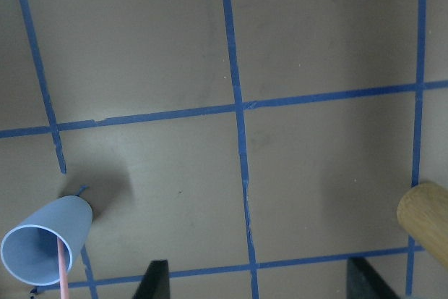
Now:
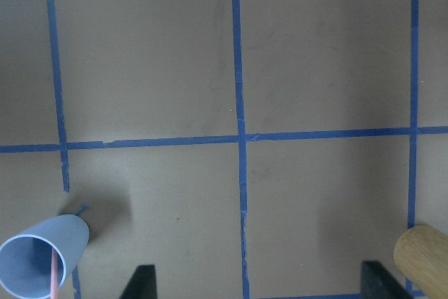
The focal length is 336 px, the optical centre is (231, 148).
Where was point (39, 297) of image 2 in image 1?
[49, 282]
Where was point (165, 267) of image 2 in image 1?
[171, 239]
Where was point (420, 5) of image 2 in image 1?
out of view
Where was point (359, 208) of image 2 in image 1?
[363, 170]
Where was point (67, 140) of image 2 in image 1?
[57, 121]
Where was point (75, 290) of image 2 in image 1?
[85, 266]
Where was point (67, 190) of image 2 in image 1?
[64, 171]
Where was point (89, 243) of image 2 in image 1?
[93, 221]
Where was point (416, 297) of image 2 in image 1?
[419, 251]
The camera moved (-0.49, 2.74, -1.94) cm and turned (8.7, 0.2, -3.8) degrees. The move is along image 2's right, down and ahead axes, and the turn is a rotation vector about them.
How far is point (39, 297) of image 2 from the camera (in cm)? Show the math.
In image 1: (49, 282)
Lens distortion: small
Corrected for the turn = (49, 282) rotated by (-8.7, -0.2, 3.8) degrees = (23, 332)
Shift in y = 332 - 297 = 35 px
Pixels from centre = 332 - 148 = 184 px
Depth = (focal length · move down - pixels from centre · move ahead) / shift = (336 · 2.74 - 184 · (-1.94)) / 35 = (920.64 - (-356.96)) / 35 = 1277.6 / 35 = 36.5 cm
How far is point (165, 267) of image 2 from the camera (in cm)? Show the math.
In image 1: (171, 239)
Lens distortion: small
Corrected for the turn = (171, 239) rotated by (-8.7, -0.2, 3.8) degrees = (159, 292)
Shift in y = 292 - 267 = 25 px
Pixels from centre = 292 - 148 = 144 px
Depth = (focal length · move down - pixels from centre · move ahead) / shift = (336 · 2.74 - 144 · (-1.94)) / 25 = (920.64 - (-279.36)) / 25 = 1200 / 25 = 48.0 cm
